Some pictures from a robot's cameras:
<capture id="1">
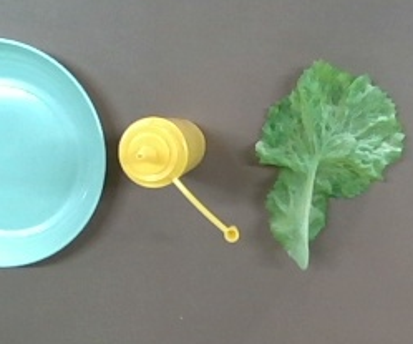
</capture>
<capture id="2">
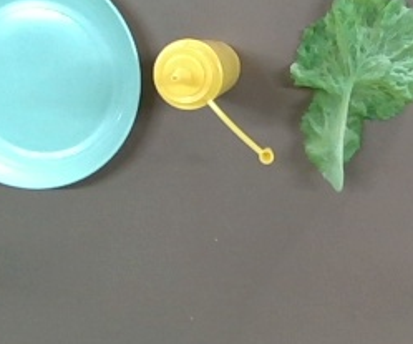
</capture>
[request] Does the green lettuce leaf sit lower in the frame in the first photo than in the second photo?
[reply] yes
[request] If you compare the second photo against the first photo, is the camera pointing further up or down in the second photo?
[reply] down
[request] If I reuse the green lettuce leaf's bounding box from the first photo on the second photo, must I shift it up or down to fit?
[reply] up
